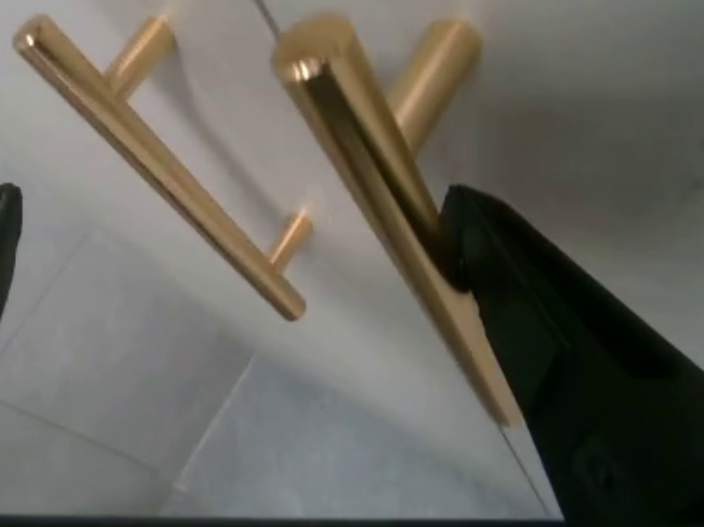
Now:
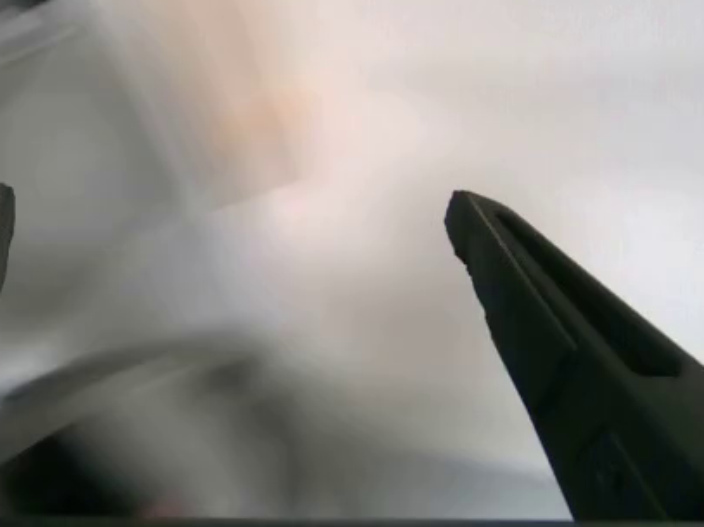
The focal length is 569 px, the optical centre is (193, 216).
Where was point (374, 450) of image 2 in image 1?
out of view
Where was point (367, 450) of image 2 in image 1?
out of view
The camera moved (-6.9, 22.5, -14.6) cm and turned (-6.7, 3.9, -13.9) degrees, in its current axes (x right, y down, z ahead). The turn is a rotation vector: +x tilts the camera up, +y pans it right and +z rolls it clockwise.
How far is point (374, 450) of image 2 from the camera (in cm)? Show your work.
Match in image 1: out of view, so can't triangulate
Depth ≈ 68.0 cm
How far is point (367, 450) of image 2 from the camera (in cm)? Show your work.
Match in image 1: out of view, so can't triangulate
Depth ≈ 68.3 cm
